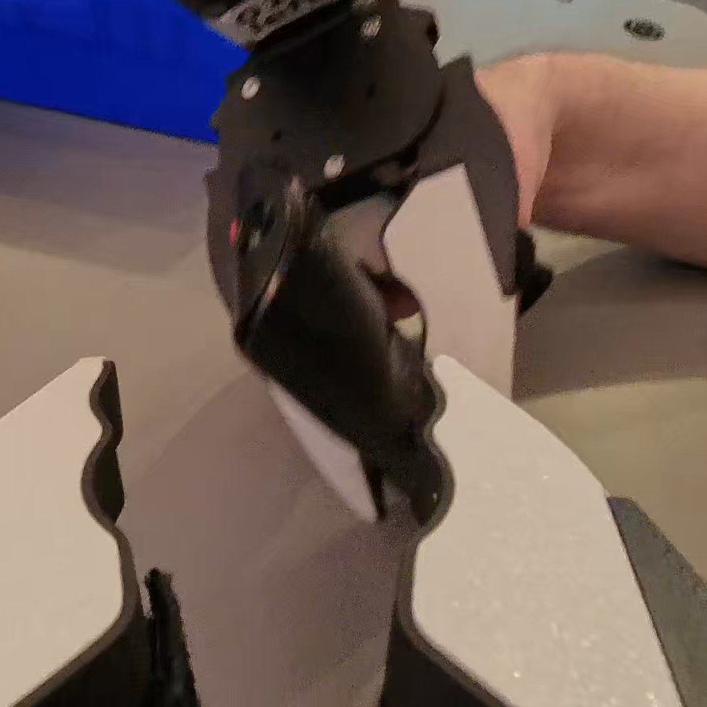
How far from the camera would you say the point at (113, 606) is?

0.068m

Which is nearer to the camera, would you say: the point at (387, 197) or the point at (299, 237)?

The point at (299, 237)

closest to cam between the point at (437, 236) and the point at (576, 567)?

The point at (576, 567)

Estimate the camera's range to the point at (526, 364).

0.339m

